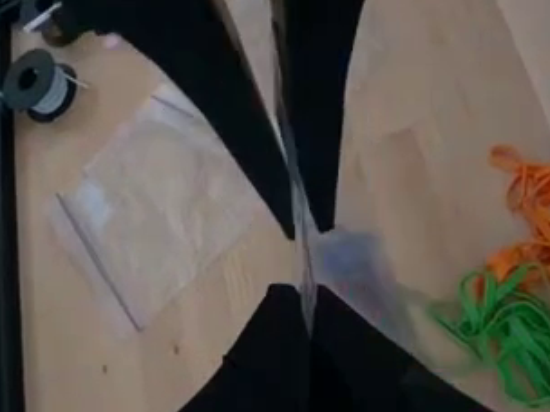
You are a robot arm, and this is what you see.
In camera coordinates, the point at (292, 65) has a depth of 12.9cm.
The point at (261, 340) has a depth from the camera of 8.0cm.
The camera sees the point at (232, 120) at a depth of 13.5cm.
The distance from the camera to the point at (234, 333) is 45.2cm.
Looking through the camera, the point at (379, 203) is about 43.5cm away.
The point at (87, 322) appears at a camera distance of 50.8cm.
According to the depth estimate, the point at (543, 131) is 40.3cm from the camera.
